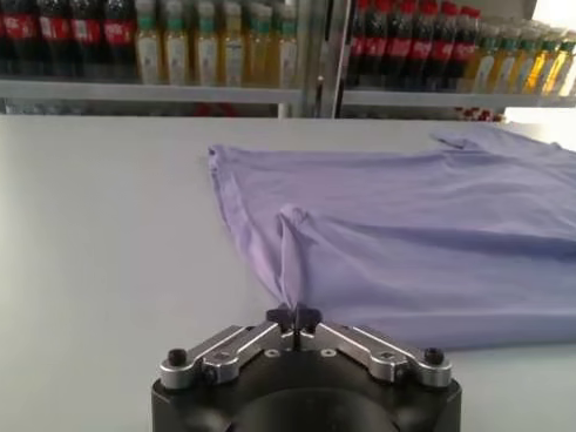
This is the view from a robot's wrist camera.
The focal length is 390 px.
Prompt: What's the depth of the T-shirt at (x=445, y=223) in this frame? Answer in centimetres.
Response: 34.5 cm.

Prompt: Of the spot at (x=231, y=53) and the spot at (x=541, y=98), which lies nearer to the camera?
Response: The spot at (x=231, y=53).

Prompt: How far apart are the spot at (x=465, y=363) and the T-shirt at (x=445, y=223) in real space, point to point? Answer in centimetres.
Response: 13.7 cm.

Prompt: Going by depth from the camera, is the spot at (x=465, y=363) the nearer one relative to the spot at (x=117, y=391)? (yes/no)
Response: No.

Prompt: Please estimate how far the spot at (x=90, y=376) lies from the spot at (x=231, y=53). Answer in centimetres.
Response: 97.0 cm.

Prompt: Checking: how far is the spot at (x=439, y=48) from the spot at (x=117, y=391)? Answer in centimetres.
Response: 124.7 cm.

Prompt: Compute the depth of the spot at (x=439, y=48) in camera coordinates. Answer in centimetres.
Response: 115.9 cm.

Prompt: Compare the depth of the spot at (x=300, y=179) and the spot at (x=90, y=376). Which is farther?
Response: The spot at (x=300, y=179).

